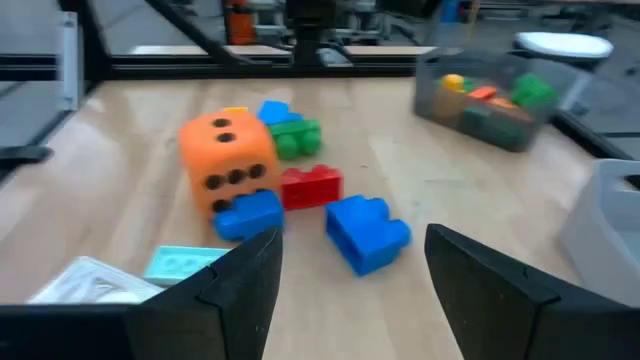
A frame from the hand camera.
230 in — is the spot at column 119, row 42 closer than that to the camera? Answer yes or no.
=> yes
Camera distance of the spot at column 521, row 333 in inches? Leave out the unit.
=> 2.4
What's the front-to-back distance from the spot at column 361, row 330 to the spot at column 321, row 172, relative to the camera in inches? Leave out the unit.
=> 3.8
